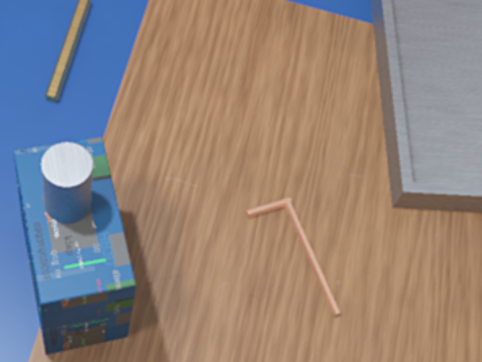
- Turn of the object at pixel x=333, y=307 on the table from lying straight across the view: 68 degrees
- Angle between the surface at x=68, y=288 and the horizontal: 0 degrees
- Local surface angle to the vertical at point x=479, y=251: 90 degrees
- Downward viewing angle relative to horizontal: 61 degrees
